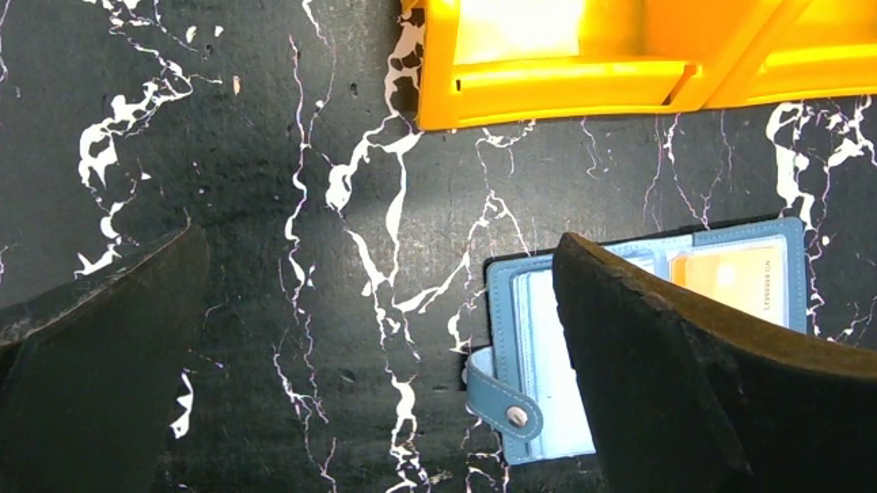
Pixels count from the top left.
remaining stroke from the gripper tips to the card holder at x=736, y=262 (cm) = 6.2
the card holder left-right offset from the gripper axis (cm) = 16.9 right
